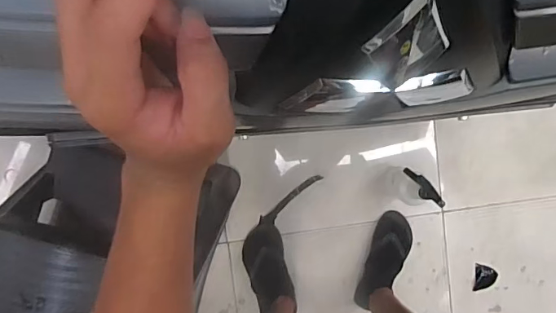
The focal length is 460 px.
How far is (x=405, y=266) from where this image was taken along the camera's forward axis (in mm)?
1234

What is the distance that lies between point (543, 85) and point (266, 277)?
3.147ft

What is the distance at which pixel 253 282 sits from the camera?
1218 mm

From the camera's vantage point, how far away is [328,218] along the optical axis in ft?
4.111

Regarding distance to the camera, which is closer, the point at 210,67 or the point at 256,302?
the point at 210,67

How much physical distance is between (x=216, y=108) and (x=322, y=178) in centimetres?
101.8

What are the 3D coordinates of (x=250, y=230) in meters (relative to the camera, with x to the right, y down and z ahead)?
(-0.071, 0.198, 1.233)

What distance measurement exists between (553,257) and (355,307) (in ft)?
1.998

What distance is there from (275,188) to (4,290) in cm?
63.4

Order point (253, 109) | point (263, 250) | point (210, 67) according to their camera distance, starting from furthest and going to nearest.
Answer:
point (263, 250) → point (253, 109) → point (210, 67)

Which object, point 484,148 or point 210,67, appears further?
point 484,148

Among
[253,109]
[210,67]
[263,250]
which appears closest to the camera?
[210,67]

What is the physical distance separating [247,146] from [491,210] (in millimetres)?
715

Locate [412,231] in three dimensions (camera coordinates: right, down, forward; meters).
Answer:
(0.372, 0.206, 1.238)

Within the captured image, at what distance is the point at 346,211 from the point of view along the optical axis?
1.255m

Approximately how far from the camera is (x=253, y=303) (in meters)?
1.235

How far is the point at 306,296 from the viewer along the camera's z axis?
49.23 inches

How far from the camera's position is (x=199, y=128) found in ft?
0.769

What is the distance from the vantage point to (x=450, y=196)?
125.9cm

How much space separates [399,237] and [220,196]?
50.6 centimetres

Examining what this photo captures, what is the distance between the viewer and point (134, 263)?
29.1 centimetres

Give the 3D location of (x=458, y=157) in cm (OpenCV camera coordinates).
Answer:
(51.1, 0.3, 125.6)

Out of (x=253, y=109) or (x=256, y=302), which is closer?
(x=253, y=109)
